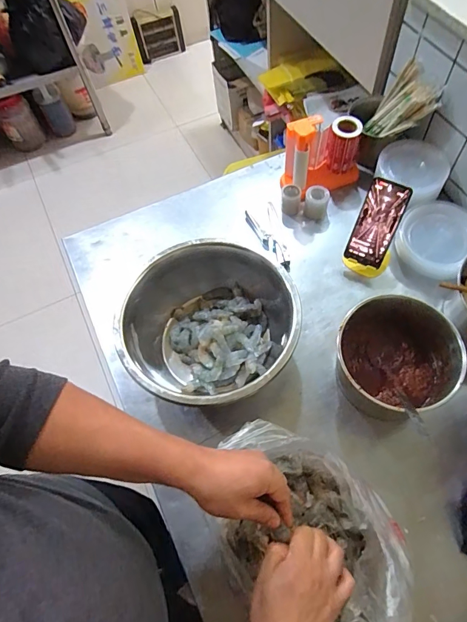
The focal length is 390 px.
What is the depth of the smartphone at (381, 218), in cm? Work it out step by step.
Edges: (395, 182), (360, 266)
Real size parallel to the image plane: about 17.3 cm
Apparent size = sqrt((395 - 360)^2 + (266 - 182)^2) = 91 px
Distance = focal length * real size / apparent size = 390 * 17.3 / 91 = 74.1 cm
